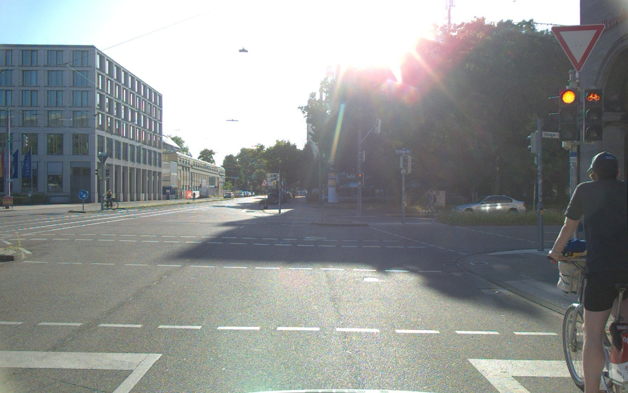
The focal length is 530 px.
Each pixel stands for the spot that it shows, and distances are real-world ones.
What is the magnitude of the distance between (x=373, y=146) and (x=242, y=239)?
28.6 meters

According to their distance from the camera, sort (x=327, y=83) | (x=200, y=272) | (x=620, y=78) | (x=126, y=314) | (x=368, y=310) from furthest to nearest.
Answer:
(x=327, y=83), (x=620, y=78), (x=200, y=272), (x=368, y=310), (x=126, y=314)

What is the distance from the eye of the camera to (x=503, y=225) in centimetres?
2408

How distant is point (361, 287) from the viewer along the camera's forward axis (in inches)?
360

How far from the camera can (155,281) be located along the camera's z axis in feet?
30.1

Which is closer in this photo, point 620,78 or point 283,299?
point 283,299

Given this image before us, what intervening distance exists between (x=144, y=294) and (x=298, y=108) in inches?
1772

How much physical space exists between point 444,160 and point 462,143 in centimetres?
205

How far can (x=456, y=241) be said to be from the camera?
1796 cm

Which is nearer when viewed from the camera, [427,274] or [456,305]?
[456,305]

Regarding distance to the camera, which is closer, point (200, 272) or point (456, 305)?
point (456, 305)

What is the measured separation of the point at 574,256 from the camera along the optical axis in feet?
13.9

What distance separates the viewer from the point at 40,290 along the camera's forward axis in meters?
8.15

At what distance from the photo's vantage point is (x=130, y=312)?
6904 millimetres

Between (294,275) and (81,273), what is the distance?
13.0 ft

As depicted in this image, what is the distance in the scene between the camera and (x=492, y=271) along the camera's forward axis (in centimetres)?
1119

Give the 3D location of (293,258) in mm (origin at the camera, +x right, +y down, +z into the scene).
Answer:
(-635, 1530, 13046)

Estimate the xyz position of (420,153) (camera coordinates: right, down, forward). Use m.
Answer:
(8.35, -3.15, 43.38)

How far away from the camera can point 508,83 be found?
4161 cm

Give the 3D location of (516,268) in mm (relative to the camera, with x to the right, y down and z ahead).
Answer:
(4214, 1515, 11254)

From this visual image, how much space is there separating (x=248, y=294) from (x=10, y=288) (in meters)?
3.73

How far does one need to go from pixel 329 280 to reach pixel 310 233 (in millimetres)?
10283

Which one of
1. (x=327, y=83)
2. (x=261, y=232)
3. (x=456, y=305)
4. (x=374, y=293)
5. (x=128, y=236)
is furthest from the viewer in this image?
(x=327, y=83)
